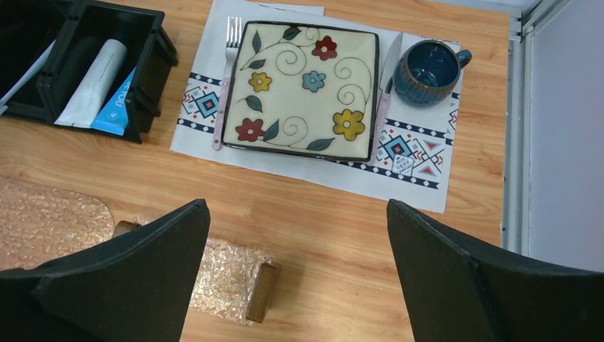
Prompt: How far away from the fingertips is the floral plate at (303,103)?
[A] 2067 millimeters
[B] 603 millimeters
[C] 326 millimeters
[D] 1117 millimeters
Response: C

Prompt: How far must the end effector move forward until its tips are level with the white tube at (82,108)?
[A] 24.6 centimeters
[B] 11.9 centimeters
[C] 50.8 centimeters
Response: A

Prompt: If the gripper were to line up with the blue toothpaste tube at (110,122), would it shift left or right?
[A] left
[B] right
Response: A

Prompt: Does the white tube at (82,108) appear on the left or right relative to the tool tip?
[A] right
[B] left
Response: B

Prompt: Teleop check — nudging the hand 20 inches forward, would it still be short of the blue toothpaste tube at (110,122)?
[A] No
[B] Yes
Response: A

